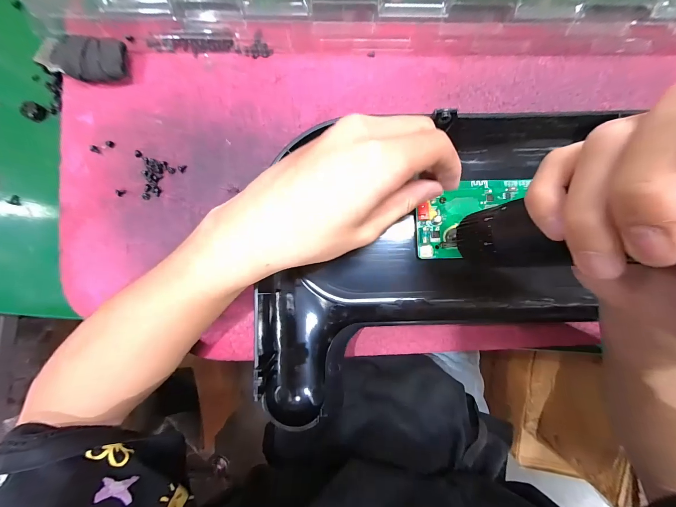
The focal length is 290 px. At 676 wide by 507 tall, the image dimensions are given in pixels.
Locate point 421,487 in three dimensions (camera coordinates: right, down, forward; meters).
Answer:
(0.080, 0.223, 0.278)

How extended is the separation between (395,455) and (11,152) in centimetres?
49.2

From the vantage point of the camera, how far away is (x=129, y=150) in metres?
0.236

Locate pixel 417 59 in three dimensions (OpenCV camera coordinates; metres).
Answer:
(0.066, -0.160, 0.243)

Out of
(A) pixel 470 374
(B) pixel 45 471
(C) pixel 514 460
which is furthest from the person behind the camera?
(C) pixel 514 460

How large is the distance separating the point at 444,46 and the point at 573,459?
0.763m

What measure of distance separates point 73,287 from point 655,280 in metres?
0.345

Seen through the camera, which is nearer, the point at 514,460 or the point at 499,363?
the point at 514,460

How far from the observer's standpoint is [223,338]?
0.751 ft

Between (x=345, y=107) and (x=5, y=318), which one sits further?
(x=5, y=318)

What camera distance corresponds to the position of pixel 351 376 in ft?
1.267

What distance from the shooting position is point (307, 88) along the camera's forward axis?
0.245 meters

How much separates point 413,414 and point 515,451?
0.559 metres

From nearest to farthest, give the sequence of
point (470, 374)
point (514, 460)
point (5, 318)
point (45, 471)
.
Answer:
point (45, 471) → point (5, 318) → point (470, 374) → point (514, 460)

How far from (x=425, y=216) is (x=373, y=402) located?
270 mm

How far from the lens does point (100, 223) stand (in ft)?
0.755

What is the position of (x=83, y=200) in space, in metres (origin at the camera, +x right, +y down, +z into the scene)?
(-0.201, -0.041, 0.232)

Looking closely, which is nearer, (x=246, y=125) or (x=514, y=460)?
(x=246, y=125)

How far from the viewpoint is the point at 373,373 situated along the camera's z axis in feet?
1.281

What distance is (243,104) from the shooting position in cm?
24.2

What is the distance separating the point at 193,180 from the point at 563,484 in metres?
0.921

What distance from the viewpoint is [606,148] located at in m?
0.094

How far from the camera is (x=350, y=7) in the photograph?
23.7 cm
